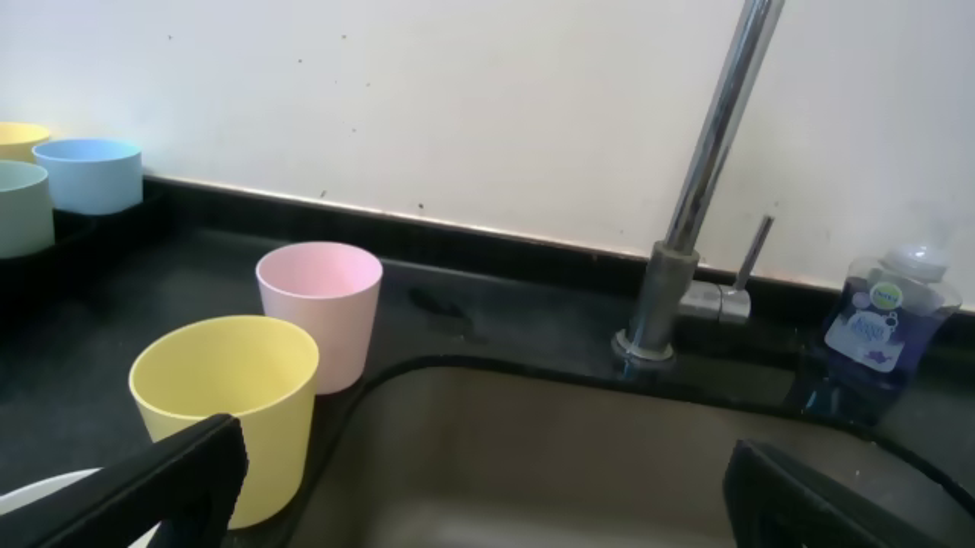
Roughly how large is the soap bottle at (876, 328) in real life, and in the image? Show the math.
Real size ~ 13.2 cm
Edges: (841, 383), (931, 245)
Size in pixels = sqrt((931 - 841)**2 + (383 - 245)**2) = 165 px
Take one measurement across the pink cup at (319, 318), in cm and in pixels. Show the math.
Real size ~ 10.2 cm
Edges: (319, 242), (319, 393)
Size in pixels = 393 - 242 = 151 px
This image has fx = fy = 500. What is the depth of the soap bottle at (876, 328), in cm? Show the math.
Depth = focal length * real size / size in pixels = 500 * 13.2 / 165 = 40.0 cm
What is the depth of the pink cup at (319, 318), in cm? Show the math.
Depth = focal length * real size / size in pixels = 500 * 10.2 / 151 = 33.8 cm
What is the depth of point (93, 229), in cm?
40.6
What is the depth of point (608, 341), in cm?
43.6
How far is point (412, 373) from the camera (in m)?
0.368
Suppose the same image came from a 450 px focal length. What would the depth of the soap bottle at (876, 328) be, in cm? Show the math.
Depth = focal length * real size / size in pixels = 450 * 13.2 / 165 = 36.0 cm
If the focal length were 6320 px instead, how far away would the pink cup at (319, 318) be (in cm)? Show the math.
Depth = focal length * real size / size in pixels = 6320 * 10.2 / 151 = 426.9 cm
